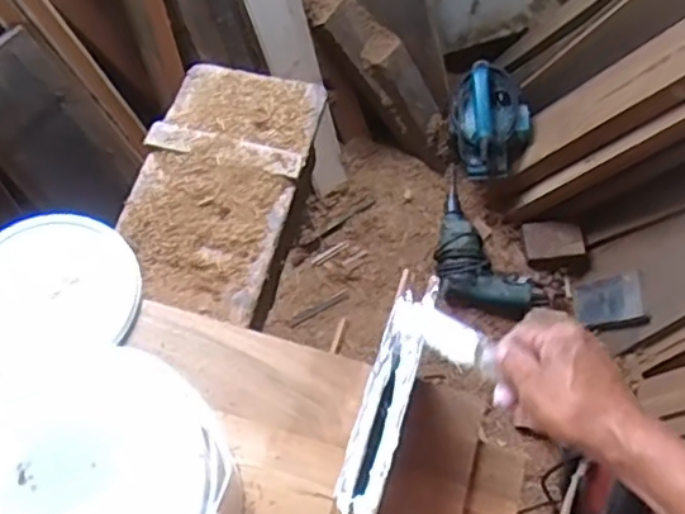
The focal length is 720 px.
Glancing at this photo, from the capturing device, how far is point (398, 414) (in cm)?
57.8

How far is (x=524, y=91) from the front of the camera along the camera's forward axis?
1346 mm

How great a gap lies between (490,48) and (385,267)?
1.725 ft

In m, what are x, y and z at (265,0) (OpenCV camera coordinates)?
(-0.128, -0.424, 1.198)

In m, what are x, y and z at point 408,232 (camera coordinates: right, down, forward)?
(0.129, -0.048, 1.417)

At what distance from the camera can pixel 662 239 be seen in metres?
1.298

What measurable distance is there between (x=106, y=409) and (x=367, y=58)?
95.9 centimetres

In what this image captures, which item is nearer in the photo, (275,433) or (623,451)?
(623,451)

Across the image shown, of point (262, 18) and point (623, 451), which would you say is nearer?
point (623, 451)

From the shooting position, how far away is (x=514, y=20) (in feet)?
4.790

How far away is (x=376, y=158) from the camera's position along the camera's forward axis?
146.5 cm

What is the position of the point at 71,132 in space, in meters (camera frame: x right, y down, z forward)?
(-0.405, -0.186, 1.085)

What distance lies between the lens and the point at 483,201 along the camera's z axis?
1449 mm

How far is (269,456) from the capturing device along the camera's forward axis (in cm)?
65.9

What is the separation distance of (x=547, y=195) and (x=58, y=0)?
0.923 metres

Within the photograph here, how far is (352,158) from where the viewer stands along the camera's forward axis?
4.761 feet

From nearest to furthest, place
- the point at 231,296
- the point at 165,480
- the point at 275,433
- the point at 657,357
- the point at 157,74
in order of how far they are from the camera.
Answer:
the point at 165,480 < the point at 275,433 < the point at 231,296 < the point at 157,74 < the point at 657,357

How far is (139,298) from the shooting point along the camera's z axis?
2.356ft

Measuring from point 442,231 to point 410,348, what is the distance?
82.8 centimetres

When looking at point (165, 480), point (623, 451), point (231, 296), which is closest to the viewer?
point (623, 451)

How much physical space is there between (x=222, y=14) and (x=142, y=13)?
5.04 inches

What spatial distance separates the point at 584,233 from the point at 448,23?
0.506m

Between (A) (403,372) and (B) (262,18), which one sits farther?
(B) (262,18)
